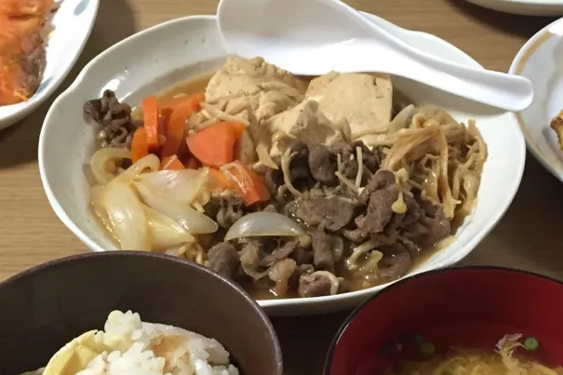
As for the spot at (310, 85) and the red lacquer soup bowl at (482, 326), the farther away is the spot at (310, 85).
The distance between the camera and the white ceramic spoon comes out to 55 cm.
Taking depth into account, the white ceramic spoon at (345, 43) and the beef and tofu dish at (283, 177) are 10 cm apart.
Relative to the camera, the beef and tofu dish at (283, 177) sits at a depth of 49 cm.
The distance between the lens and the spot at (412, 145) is 51 cm.
